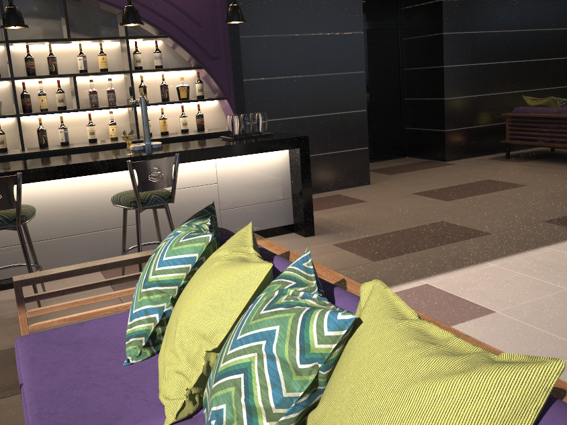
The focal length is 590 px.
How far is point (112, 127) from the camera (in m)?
6.117
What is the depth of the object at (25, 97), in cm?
571.1
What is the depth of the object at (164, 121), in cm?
632.4
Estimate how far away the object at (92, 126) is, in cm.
602.6
